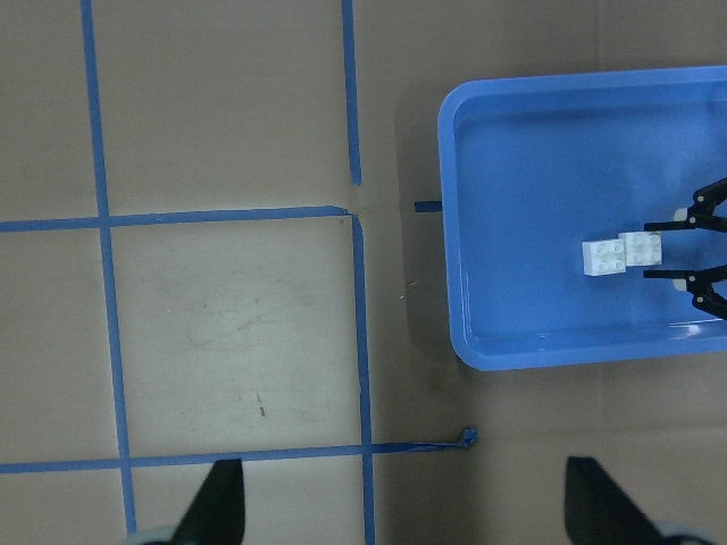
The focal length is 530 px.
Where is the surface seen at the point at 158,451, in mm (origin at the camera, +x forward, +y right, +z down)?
(523, -207, 176)

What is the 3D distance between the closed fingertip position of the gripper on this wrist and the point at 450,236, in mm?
340

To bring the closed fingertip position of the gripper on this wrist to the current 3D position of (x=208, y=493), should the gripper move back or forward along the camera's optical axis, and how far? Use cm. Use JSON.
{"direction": "back", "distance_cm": 3.6}

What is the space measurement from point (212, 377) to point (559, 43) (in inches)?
18.26

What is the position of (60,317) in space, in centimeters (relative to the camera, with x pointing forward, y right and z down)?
(50.8, -29.5, 4.1)

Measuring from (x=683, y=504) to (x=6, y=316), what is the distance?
70.8cm

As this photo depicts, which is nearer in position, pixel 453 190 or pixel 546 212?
pixel 453 190

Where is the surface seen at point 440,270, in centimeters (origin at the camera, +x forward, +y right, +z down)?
(51.6, 7.2, -0.4)

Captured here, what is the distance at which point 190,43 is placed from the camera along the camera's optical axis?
1.604 feet

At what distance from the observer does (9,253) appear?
0.501m

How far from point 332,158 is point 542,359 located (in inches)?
10.85

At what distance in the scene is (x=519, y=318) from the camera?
0.522 metres

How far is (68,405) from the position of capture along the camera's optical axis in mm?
516

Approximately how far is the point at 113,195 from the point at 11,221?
0.325 feet

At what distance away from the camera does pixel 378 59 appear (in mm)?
496

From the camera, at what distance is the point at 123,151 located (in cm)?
49.6

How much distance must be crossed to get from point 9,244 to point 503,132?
1.585ft

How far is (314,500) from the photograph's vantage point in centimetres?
53.4

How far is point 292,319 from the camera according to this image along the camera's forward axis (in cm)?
51.6

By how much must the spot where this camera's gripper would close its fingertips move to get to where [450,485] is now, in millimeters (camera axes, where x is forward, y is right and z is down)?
(377, 73, 157)

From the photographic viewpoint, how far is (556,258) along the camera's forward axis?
0.517 metres

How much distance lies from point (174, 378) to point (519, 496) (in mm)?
369

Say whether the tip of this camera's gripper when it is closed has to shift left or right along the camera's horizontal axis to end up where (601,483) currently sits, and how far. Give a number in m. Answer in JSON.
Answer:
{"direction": "right", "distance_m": 0.045}
